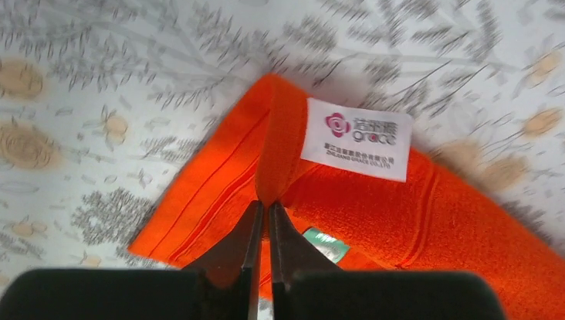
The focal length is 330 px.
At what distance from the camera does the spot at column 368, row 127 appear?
167 mm
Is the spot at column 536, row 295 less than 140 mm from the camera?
No
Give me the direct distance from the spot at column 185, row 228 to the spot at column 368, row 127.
129 mm
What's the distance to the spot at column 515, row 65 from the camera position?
170 mm
